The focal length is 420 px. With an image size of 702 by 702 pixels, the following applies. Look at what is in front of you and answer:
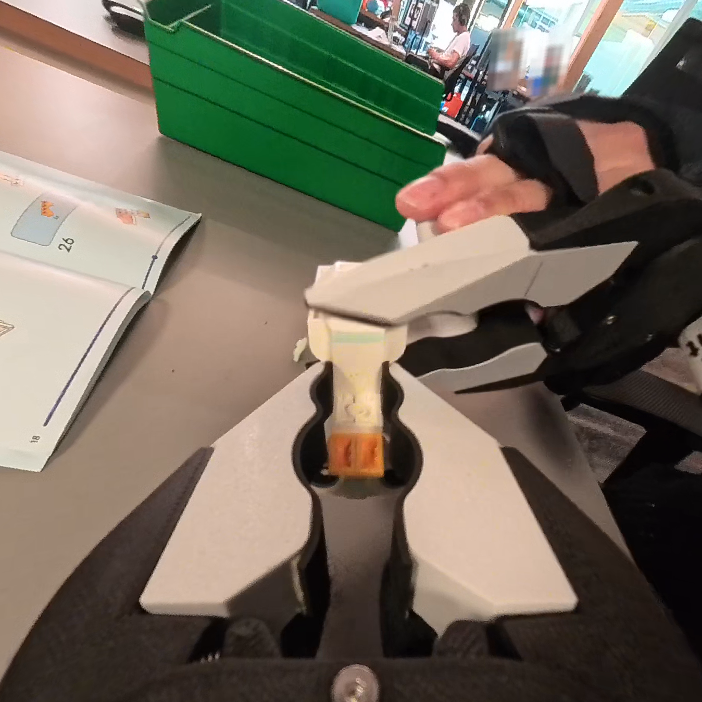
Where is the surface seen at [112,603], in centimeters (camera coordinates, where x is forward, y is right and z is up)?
(5.9, -3.6, -3.9)

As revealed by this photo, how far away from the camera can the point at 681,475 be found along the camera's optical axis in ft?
1.01

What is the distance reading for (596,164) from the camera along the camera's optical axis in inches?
6.75

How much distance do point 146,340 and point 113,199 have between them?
5.55 inches

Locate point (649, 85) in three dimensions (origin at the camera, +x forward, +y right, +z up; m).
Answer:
(0.910, 0.597, 0.509)

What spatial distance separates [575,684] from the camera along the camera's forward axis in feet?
0.15

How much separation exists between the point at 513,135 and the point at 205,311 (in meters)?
0.19

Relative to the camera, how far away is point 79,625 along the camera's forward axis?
0.06m

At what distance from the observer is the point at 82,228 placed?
26.6 cm

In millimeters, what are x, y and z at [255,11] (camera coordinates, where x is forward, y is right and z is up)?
(554, -108, 380)

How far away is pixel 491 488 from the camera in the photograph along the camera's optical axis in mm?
80

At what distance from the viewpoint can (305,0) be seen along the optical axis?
12.376 feet

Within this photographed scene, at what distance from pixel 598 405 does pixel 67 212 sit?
0.47 m

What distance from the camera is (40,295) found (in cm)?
21.2

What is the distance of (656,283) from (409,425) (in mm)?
111

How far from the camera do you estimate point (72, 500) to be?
0.15m
